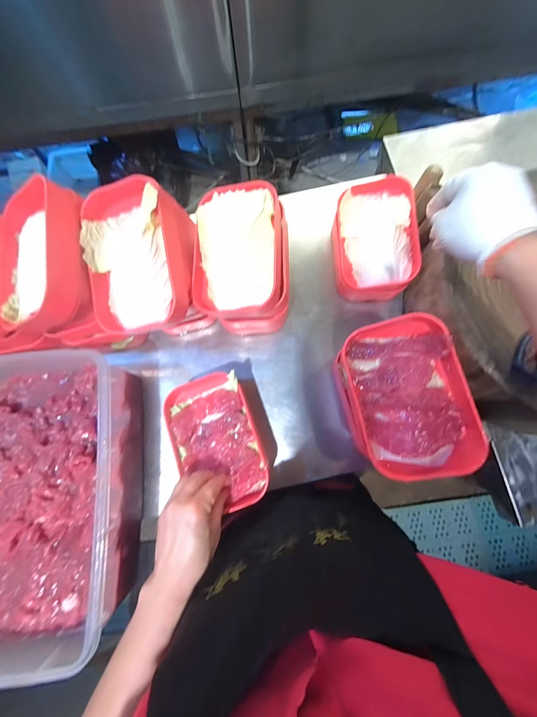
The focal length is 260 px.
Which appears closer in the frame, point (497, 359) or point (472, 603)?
point (472, 603)

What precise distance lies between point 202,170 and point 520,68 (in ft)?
4.490

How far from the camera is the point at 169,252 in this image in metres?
0.326

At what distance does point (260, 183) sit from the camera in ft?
1.218

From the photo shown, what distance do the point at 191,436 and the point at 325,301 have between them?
0.330m

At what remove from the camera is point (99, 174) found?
122.7cm

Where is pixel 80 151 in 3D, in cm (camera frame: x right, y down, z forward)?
(-105.2, -115.5, 146.0)

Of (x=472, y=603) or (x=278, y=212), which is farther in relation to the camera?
(x=278, y=212)

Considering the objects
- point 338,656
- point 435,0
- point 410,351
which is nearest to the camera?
point 338,656

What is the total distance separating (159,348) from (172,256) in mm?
207

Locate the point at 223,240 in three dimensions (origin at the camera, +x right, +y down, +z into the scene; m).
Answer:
(-0.063, -0.165, 0.366)

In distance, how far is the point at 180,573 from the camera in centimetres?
27.4

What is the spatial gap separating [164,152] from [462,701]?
62.47 inches

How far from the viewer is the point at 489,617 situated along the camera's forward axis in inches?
6.63

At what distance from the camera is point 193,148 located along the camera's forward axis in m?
1.485

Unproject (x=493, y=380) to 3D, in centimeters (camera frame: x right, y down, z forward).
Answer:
(29.7, 2.9, 34.5)

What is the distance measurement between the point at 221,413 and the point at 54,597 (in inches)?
12.14

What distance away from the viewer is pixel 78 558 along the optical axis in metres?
0.349

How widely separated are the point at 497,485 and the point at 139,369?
657 millimetres

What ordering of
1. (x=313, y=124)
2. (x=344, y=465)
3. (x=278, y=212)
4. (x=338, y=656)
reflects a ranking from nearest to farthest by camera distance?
1. (x=338, y=656)
2. (x=278, y=212)
3. (x=344, y=465)
4. (x=313, y=124)

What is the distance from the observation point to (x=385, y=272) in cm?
43.8

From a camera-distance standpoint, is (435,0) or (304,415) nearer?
(304,415)

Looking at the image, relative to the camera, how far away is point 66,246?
324mm
